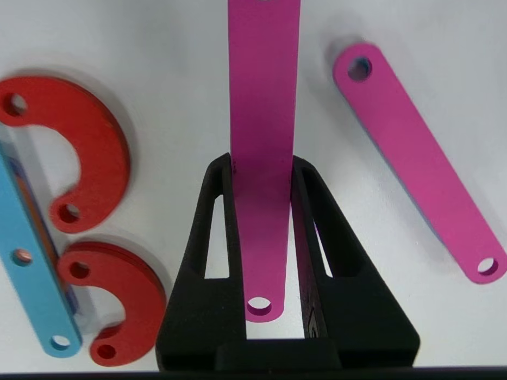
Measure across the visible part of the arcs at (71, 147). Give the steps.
Actual size ≈ 6.4 cm
Edge pixels: (32, 75), (108, 215)
Apparent size = √((108 - 32)² + (215 - 75)²) = 159 px
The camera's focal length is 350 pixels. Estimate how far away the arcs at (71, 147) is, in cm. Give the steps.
Depth = focal length × actual size / apparent size = 350 × 6.4 / 159 = 14.1 cm
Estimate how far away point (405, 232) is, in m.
0.168
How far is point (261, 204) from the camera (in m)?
0.121
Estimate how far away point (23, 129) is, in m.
0.150
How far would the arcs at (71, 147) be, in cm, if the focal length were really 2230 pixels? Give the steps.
Depth = focal length × actual size / apparent size = 2230 × 6.4 / 159 = 89.8 cm
